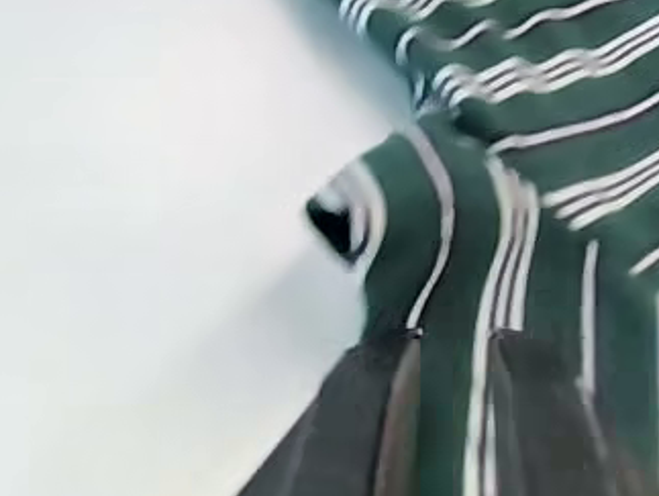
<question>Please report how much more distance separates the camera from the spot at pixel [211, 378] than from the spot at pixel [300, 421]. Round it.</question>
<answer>6 centimetres</answer>
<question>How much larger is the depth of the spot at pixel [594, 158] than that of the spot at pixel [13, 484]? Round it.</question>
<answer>3 centimetres</answer>
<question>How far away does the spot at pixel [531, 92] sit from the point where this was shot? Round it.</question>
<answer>17 centimetres</answer>
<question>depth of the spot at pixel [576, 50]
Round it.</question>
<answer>18 centimetres</answer>
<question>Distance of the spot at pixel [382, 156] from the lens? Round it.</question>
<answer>12 centimetres</answer>
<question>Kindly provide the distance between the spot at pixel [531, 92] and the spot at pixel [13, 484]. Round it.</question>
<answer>15 centimetres</answer>
